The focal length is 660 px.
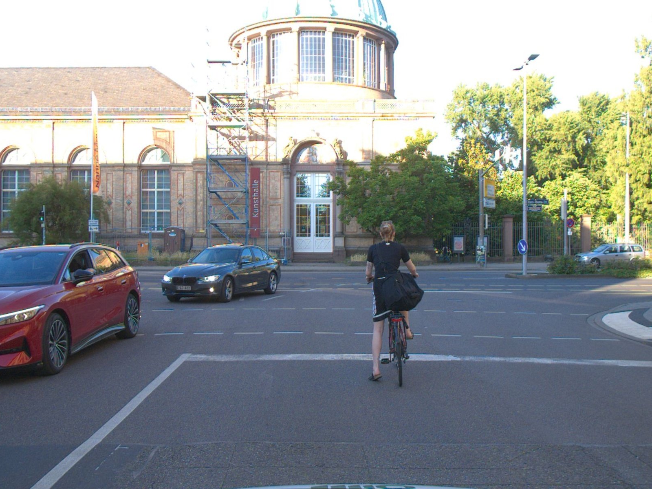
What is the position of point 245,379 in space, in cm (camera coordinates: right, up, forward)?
(-91, -146, 748)

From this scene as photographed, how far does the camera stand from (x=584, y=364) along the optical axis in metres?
8.66

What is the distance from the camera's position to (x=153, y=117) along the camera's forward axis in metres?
45.2

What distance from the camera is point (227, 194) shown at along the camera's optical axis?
147 feet

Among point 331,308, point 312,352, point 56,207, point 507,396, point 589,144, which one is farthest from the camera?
point 589,144

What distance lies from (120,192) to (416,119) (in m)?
21.0

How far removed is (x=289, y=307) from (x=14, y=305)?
28.2 feet

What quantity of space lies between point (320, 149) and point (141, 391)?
3877 centimetres

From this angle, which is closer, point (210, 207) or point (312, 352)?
point (312, 352)

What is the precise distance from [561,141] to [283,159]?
142 ft

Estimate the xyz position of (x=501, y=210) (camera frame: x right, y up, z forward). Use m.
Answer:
(12.54, 2.32, 46.96)

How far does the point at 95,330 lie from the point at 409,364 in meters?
4.38

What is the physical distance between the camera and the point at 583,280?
2543 centimetres

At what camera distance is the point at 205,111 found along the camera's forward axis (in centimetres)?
4456

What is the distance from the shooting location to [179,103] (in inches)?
1849

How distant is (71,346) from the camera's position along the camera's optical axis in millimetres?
8350

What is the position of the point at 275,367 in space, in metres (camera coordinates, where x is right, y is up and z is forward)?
(-0.63, -1.45, 8.16)

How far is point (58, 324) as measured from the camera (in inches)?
315

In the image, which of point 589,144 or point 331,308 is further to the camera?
point 589,144

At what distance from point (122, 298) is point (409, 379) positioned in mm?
5370

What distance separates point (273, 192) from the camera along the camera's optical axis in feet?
147

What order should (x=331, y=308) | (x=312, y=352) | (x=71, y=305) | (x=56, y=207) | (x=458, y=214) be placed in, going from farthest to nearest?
1. (x=458, y=214)
2. (x=56, y=207)
3. (x=331, y=308)
4. (x=312, y=352)
5. (x=71, y=305)

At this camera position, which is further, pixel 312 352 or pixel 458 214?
pixel 458 214
